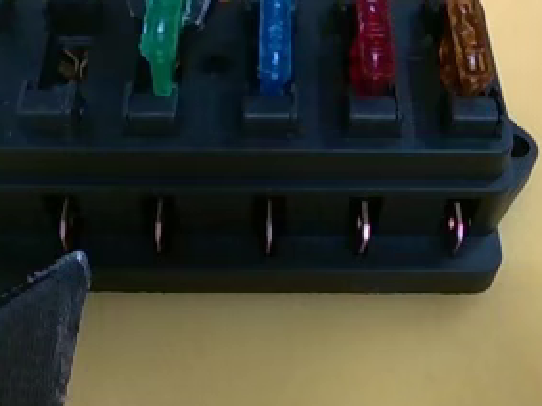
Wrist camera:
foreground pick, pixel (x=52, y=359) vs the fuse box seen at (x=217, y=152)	Pixel (x=52, y=359).
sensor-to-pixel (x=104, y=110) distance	0.114 m.
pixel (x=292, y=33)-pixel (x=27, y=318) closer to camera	Pixel (x=27, y=318).
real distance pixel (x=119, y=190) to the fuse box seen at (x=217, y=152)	0.017 m.
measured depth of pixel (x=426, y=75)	0.121 m.
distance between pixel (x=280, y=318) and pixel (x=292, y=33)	0.046 m.
